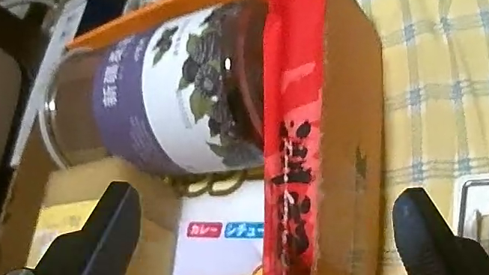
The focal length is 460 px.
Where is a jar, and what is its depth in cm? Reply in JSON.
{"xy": [170, 100], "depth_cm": 22.8}
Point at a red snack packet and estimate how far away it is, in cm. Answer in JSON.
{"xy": [295, 25], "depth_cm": 21.7}
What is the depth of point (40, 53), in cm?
90.3
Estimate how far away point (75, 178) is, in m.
0.265
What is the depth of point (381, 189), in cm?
24.0
